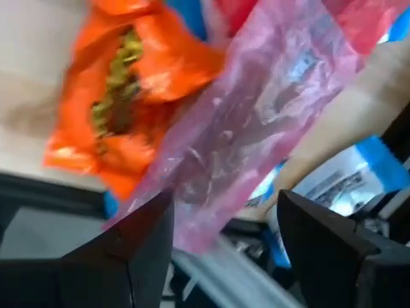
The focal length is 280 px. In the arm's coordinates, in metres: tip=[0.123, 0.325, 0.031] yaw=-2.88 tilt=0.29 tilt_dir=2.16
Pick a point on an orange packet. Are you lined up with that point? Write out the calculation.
Orange packet: pixel (121, 102)
Where the gripper would land: (217, 146)
Offset right in the picture ≈ -0.039 m
Offset up in the picture ≈ 0.035 m
Picture right, in the arm's axes = (cos(yaw), sin(yaw)) = (cos(-2.88), sin(-2.88)) = (-0.966, -0.259)
Picture up, in the arm's axes = (-sin(yaw), cos(yaw)) = (0.259, -0.966)
Move = offset right · picture right + offset up · picture up = -0.039 · (-0.966, -0.259) + 0.035 · (0.259, -0.966) = (0.047, -0.024) m
Target = tip + move = (0.123, 0.325) + (0.047, -0.024) = (0.170, 0.301) m
Length of the move = √(0.047² + (-0.024)²) = 0.053 m
Lined up (within 0.02 m)? 0.053 ≥ 0.02, so no
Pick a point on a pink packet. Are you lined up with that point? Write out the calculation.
Pink packet: pixel (266, 145)
Where the gripper would land: (217, 146)
Offset right in the picture ≈ 0.014 m
Offset up in the picture ≈ 0.020 m
Picture right, in the arm's axes = (cos(yaw), sin(yaw)) = (cos(-2.88), sin(-2.88)) = (-0.966, -0.259)
Picture up, in the arm's axes = (-sin(yaw), cos(yaw)) = (0.259, -0.966)
Move = offset right · picture right + offset up · picture up = 0.014 · (-0.966, -0.259) + 0.020 · (0.259, -0.966) = (-0.008, -0.023) m
Target = tip + move = (0.123, 0.325) + (-0.008, -0.023) = (0.115, 0.302) m
Length of the move = √((-0.008)² + (-0.023)²) = 0.024 m
Lined up (within 0.02 m)? 0.024 ≥ 0.02, so no
